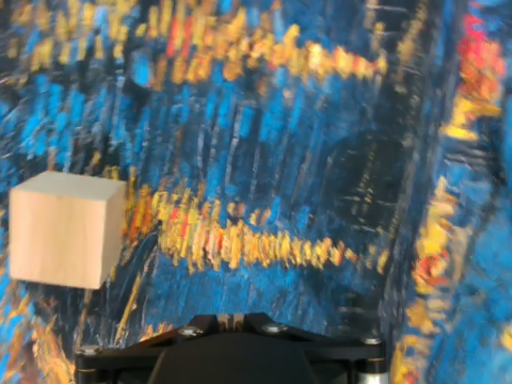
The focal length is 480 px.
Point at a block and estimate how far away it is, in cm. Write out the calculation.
Position in the image: (67, 206)
Opposite edges: (10, 223), (122, 235)
Size in pixels = √((122 - 10)² + (235 - 223)²) = 113 px
Physical size ≈ 7.8 cm
Distance = focal length · physical size / size in pixels = 480 · 7.8 / 113 = 33.1 cm
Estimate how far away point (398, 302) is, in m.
0.380
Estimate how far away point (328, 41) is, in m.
0.332
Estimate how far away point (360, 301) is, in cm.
38.0
